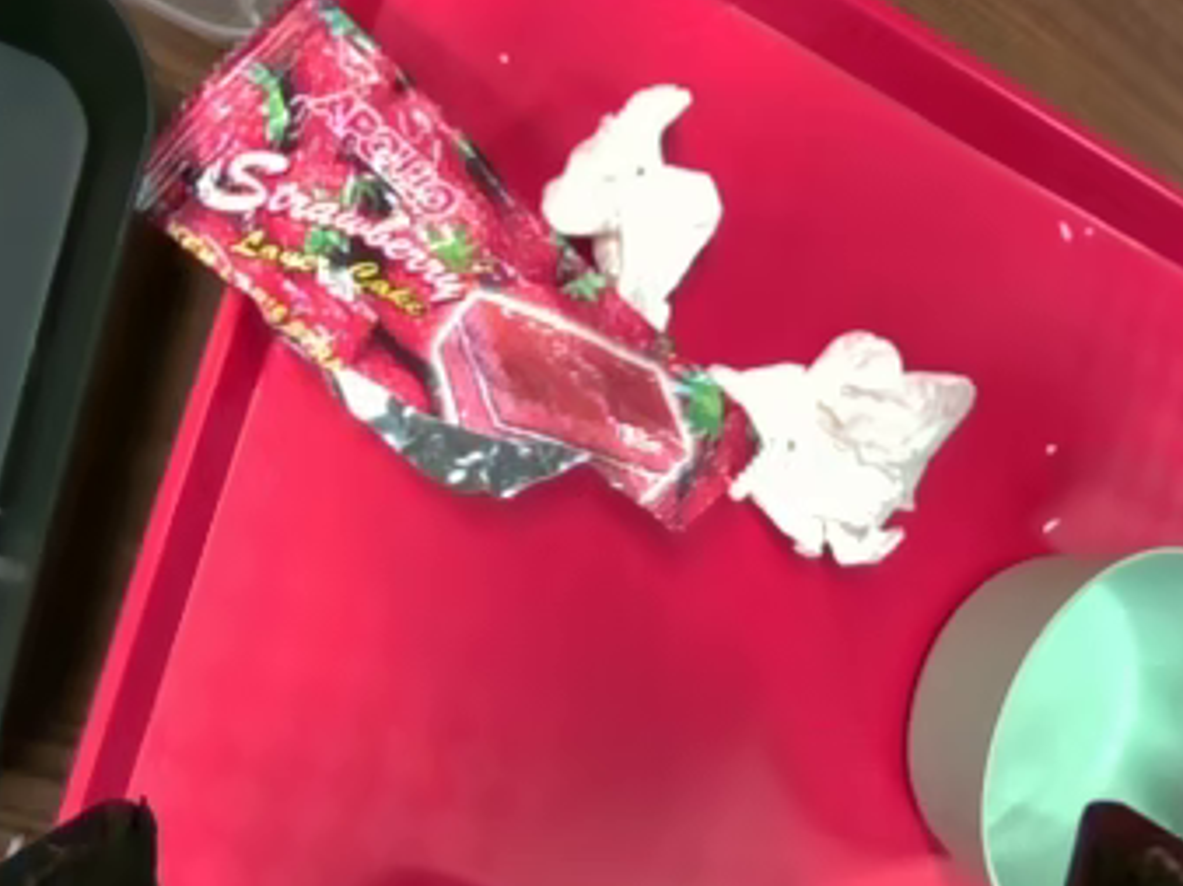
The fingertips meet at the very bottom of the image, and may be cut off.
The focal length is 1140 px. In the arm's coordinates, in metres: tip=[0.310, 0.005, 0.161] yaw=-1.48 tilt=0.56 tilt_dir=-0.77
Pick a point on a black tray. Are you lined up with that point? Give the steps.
Black tray: at (26, 36)
Spot straight below the gripper: (283, 540)
Offset right in the picture ≈ -0.046 m
Offset up in the picture ≈ 0.100 m
Picture right, in the arm's axes = (cos(yaw), sin(yaw)) = (cos(-1.48), sin(-1.48)) = (0.091, -0.996)
Picture up, in the arm's axes = (-sin(yaw), cos(yaw)) = (0.996, 0.091)
Move = offset right · picture right + offset up · picture up = -0.046 · (0.091, -0.996) + 0.100 · (0.996, 0.091) = (0.095, 0.055) m
Target = tip + move = (0.310, 0.005) + (0.095, 0.055) = (0.405, 0.060) m
Distance to move = √(0.095² + 0.055²) = 0.110 m
Lined up (within 0.02 m)? 0.110 ≥ 0.02, so no
